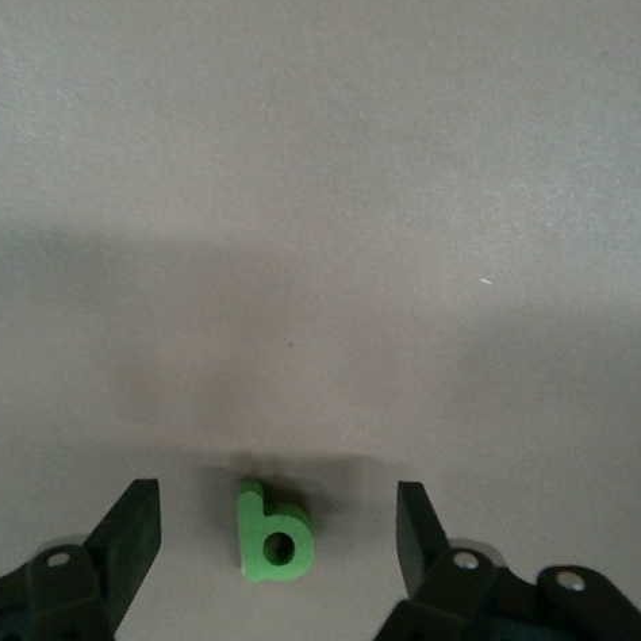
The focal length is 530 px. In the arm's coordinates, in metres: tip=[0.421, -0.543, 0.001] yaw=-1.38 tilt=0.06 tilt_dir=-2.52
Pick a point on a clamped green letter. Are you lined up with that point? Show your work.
Clamped green letter: at (276, 540)
Going straight down, the gripper lands at: (277, 516)
Offset right in the image ≈ -0.001 m
Offset up in the image ≈ -0.012 m
Image right, in the arm's axes = (cos(yaw), sin(yaw)) = (cos(-1.38), sin(-1.38)) = (0.190, -0.982)
Image up, in the arm's axes = (-sin(yaw), cos(yaw)) = (0.982, 0.190)
Move = offset right · image right + offset up · image up = -0.001 · (0.190, -0.982) + (-0.012) · (0.982, 0.190) = (-0.012, -0.001) m
New position = tip + move = (0.421, -0.543) + (-0.012, -0.001) = (0.409, -0.544) m
Distance to move = √((-0.012)² + (-0.001)²) = 0.012 m
Lined up (within 0.02 m)? 0.012 < 0.02, so yes
